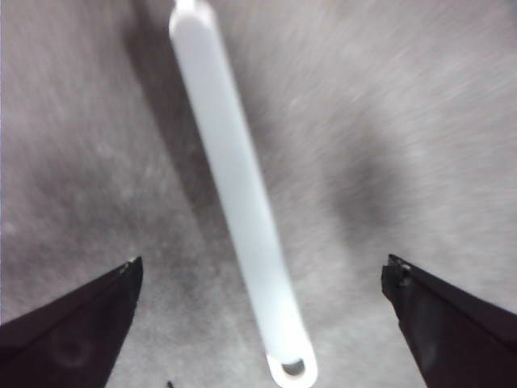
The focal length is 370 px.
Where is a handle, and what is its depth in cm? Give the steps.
Location: (238, 202)
Endpoints: (219, 201), (264, 187)
Size in the image = √((264 − 219)² + (201 − 187)²) = 47 px
Actual size ≈ 2.1 cm
Distance = focal length × actual size / size in the image = 370 × 2.1 / 47 = 16.5 cm
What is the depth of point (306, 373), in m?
0.16
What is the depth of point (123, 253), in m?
0.16
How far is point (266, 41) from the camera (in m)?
0.18
